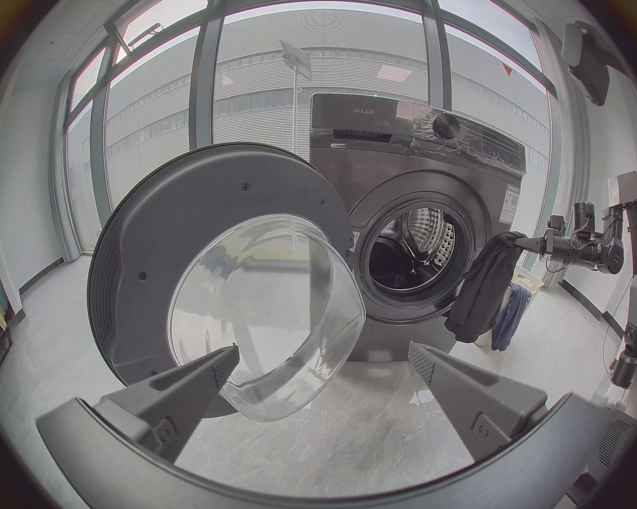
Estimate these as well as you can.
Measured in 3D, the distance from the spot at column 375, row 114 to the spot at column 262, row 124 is 97.3 centimeters.
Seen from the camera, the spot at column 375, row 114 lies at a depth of 29.7 centimeters.
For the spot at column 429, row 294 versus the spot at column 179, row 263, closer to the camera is the spot at column 179, row 263.
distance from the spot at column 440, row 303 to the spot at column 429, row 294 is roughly 5.1 centimeters
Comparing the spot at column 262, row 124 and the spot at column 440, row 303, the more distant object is the spot at column 262, row 124.
